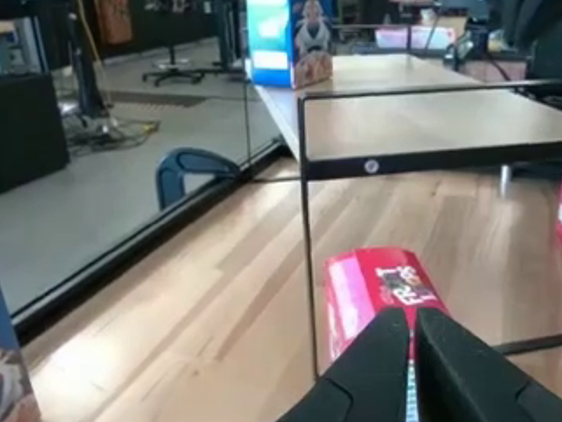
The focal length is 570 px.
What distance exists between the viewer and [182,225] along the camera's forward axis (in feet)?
1.96

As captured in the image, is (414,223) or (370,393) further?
(414,223)

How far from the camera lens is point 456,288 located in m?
0.45

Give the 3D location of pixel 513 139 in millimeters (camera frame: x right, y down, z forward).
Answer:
(134, -42, 313)

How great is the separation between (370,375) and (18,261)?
266.8cm

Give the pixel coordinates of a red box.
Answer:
[379,295]

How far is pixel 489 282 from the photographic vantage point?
0.45 m

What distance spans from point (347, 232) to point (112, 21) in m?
5.08

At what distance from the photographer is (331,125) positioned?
0.36m

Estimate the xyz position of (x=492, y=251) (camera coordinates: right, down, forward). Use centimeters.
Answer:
(19.7, 3.7, 50.5)

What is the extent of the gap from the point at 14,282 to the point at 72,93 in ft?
8.05

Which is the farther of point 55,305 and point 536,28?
point 55,305

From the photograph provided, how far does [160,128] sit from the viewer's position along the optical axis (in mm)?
4372

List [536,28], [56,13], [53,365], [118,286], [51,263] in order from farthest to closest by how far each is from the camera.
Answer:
[56,13], [51,263], [118,286], [53,365], [536,28]

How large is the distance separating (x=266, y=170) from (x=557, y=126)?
0.47 m

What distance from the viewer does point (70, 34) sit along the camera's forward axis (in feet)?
13.44

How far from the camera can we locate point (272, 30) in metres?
0.47

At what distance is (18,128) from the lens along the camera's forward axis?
330.6 centimetres
